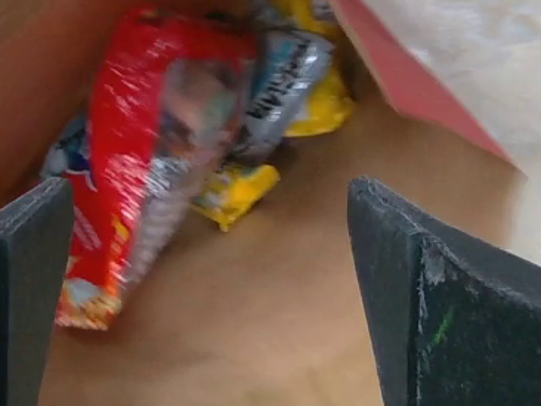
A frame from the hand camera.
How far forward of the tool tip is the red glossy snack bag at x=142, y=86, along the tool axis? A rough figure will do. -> About 13 centimetres
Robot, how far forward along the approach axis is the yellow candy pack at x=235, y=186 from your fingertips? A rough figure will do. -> About 14 centimetres
